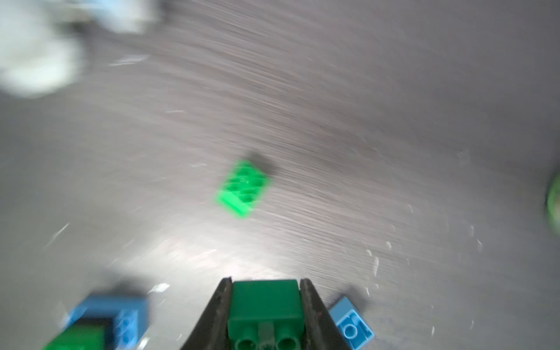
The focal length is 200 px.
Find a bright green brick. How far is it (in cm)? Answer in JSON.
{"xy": [242, 187], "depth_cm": 17.7}
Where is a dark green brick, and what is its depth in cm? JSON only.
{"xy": [265, 306], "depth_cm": 8.1}
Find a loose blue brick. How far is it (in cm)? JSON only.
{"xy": [350, 322], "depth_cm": 18.7}
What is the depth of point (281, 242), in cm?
20.2
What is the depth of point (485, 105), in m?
0.19
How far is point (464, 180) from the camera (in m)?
0.20
